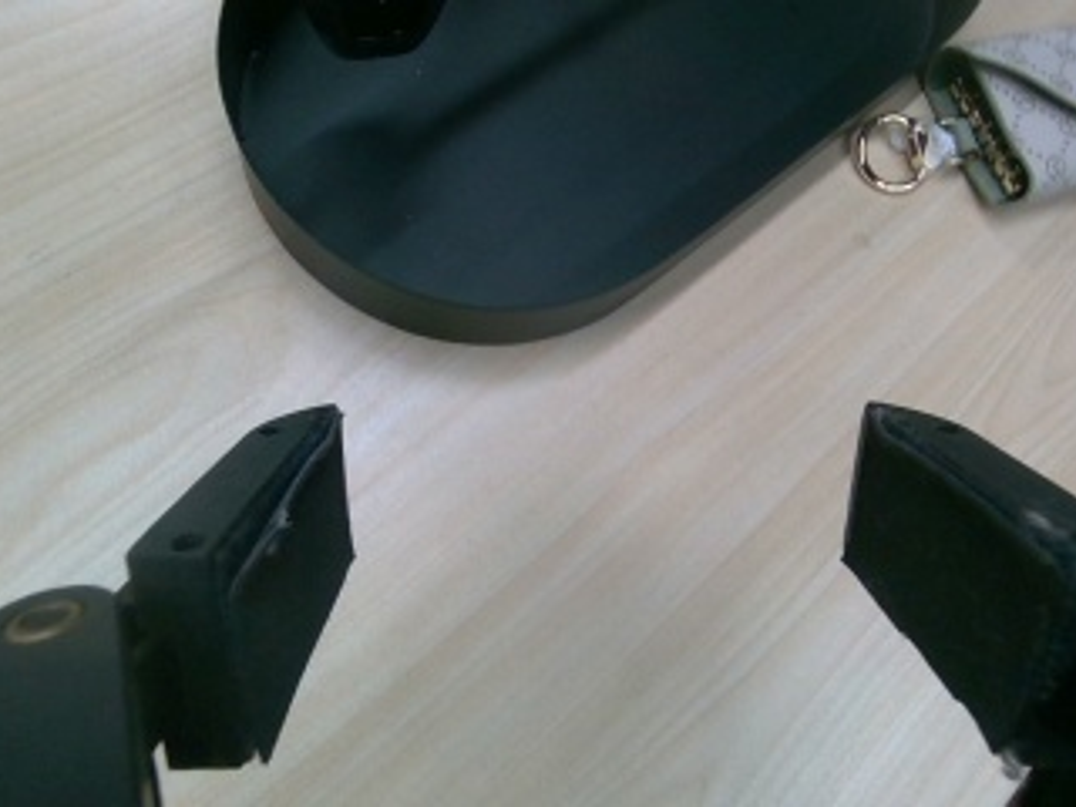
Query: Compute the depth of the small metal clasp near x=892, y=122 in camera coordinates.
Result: Along the camera's viewing axis, the small metal clasp near x=892, y=122 is 265mm out.
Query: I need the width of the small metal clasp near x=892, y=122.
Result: The physical width of the small metal clasp near x=892, y=122 comes out to 27mm.
